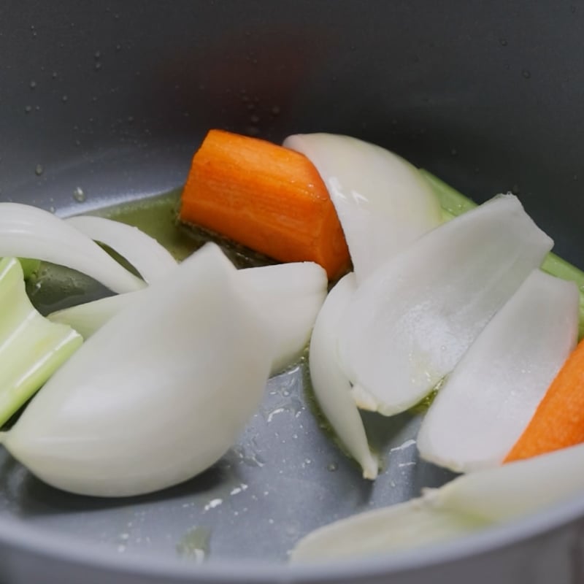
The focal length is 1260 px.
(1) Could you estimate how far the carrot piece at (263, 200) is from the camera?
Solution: 13.3 inches
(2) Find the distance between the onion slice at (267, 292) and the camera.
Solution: 12.3 inches
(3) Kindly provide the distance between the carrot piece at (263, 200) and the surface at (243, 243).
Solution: 0.6 inches
